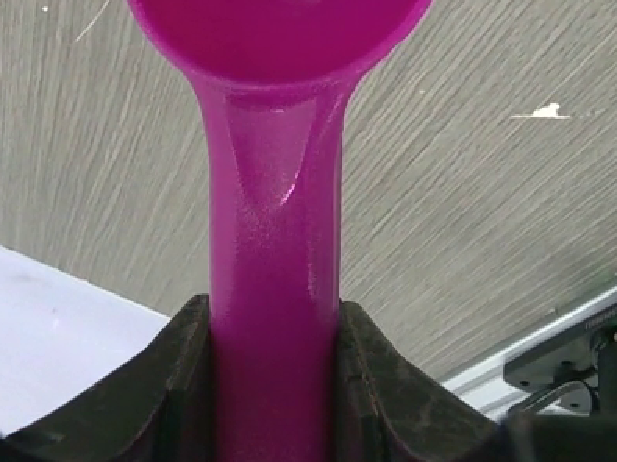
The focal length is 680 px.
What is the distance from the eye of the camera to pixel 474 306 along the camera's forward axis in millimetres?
415

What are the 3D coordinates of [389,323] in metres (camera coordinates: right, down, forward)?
(0.054, 0.062, 0.456)

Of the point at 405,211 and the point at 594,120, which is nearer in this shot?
the point at 594,120

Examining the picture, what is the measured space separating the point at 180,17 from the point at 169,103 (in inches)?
9.09

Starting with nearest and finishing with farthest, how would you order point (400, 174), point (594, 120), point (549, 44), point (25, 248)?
point (549, 44)
point (594, 120)
point (400, 174)
point (25, 248)

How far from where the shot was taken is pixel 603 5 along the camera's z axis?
9.70 inches

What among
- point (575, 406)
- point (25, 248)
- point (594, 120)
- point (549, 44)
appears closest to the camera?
point (549, 44)

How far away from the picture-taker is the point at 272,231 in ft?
0.367

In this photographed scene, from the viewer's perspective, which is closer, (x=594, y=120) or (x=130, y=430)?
(x=130, y=430)

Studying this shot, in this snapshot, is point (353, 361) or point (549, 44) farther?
point (549, 44)

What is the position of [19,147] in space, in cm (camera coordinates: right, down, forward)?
(-17.2, -5.0, 39.4)

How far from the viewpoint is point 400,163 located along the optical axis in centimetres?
33.3

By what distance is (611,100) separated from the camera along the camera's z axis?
0.278 meters

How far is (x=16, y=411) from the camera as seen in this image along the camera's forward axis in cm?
51.6

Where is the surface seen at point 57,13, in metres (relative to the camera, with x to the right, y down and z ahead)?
(-0.116, -0.101, 0.305)

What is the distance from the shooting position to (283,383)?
115 millimetres

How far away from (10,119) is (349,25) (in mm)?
319

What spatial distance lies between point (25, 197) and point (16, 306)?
0.537ft

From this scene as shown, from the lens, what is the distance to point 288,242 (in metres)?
0.112

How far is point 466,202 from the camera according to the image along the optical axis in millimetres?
345

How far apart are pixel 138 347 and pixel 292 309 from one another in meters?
0.500

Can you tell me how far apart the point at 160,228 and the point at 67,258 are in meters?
0.101

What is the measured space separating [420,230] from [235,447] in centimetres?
26.5
